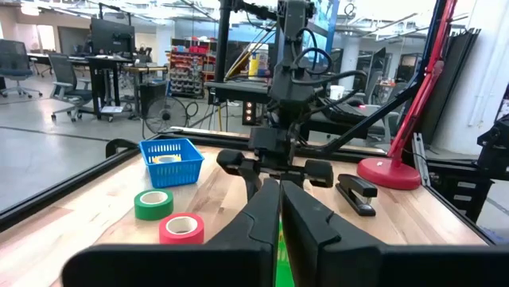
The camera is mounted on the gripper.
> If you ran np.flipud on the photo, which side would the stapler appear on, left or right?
right
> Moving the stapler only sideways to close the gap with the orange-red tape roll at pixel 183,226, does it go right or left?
left
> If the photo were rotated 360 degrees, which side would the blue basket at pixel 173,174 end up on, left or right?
left
